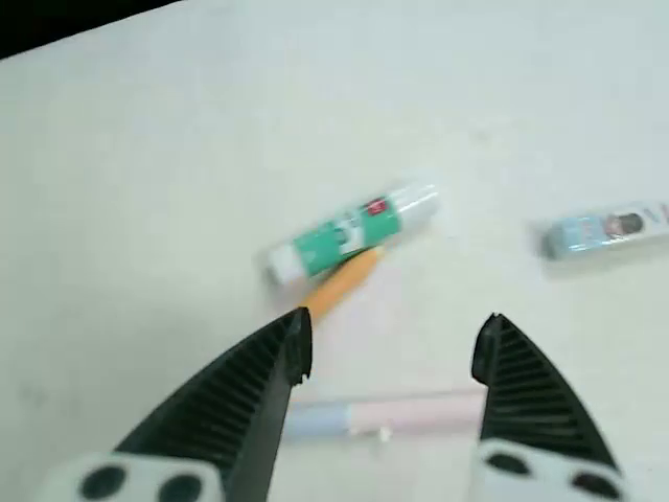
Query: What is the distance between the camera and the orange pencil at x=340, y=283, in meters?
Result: Depth: 0.229 m.
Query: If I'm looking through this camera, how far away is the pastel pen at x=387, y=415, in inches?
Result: Roughly 8.4 in from the viewpoint.
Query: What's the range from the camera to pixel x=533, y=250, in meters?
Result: That's 0.238 m.
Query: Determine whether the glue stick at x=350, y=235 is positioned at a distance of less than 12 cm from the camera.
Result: No.
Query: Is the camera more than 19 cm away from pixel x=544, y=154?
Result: Yes.
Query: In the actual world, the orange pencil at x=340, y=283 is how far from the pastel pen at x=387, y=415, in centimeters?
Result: About 6.4 cm, straight-line.
